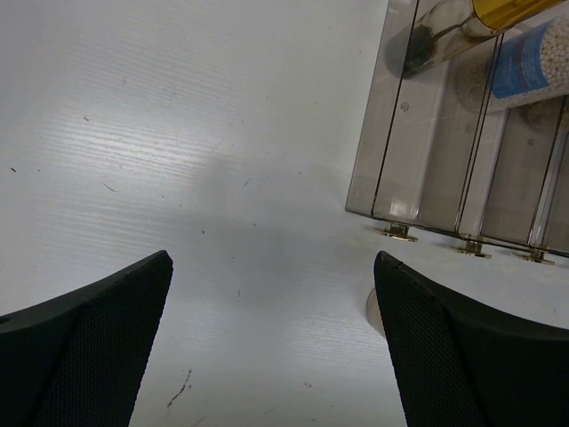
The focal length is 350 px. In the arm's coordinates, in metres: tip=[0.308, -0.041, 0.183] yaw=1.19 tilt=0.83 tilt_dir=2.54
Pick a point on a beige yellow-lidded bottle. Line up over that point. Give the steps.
Beige yellow-lidded bottle: pixel (455, 26)
Spot straight below the gripper: (234, 220)
Gap right in the image ≈ 0.149 m
Gap up in the image ≈ 0.146 m
Image right, in the arm's axes = (cos(yaw), sin(yaw)) = (cos(1.19), sin(1.19)) = (0.372, 0.928)
Image up, in the arm's axes = (-sin(yaw), cos(yaw)) = (-0.928, 0.372)
Move = gap right · image right + gap up · image up = 0.149 · (0.372, 0.928) + 0.146 · (-0.928, 0.372) = (-0.080, 0.193) m
Goal = tip + move = (0.308, -0.041) + (-0.080, 0.193) = (0.228, 0.152) m
Distance to move = √((-0.080)² + 0.193²) = 0.209 m
Lined up before moving (within 0.02 m)? 0.209 ≥ 0.02, so no
